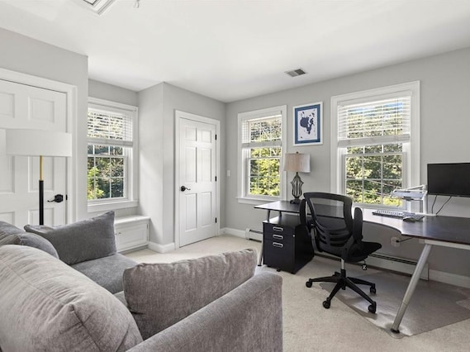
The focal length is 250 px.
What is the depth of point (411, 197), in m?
2.506
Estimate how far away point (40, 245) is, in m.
1.299
